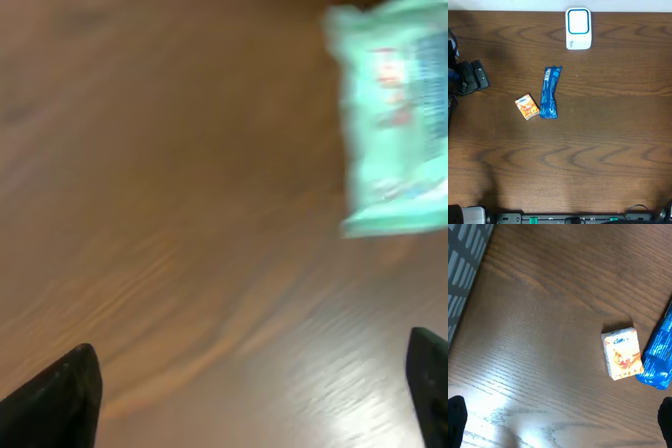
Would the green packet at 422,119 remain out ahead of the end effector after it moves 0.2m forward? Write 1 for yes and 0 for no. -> 0
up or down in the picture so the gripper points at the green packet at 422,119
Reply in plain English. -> Aiming the end effector at the green packet at 422,119 requires, in the camera image, a move up.
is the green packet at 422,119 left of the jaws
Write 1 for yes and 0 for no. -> 0
